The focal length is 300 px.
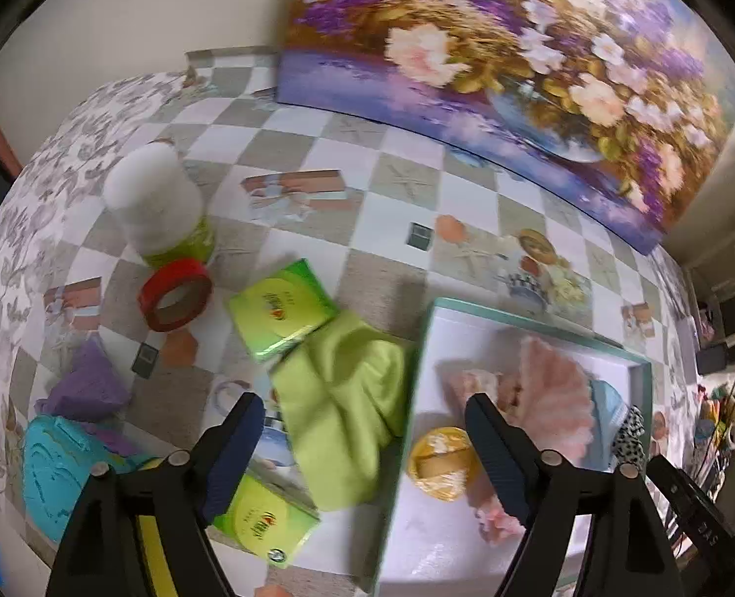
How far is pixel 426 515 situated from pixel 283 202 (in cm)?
27.3

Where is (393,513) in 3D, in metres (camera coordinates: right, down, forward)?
(0.016, 0.130, 0.149)

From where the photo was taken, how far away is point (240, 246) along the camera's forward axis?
0.738 feet

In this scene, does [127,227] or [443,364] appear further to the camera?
[443,364]

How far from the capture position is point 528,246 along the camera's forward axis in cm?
27.5

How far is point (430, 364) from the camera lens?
211 millimetres

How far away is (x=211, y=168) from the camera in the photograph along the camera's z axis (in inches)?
9.84

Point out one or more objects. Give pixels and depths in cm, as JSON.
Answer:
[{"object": "yellow tape roll", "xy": [443, 463], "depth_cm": 16.9}, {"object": "green cloth", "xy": [344, 397], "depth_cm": 16.2}]

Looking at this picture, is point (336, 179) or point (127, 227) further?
point (336, 179)

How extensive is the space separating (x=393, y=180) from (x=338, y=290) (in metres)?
0.128

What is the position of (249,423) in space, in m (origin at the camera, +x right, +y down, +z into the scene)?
(-0.041, 0.043, 0.093)

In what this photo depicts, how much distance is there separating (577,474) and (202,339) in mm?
224

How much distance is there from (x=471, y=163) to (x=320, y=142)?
0.168m

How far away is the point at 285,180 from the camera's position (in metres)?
0.256

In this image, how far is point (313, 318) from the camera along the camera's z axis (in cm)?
19.0

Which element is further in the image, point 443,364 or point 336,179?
point 336,179

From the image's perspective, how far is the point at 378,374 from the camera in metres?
0.190

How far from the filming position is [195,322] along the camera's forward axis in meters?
0.197
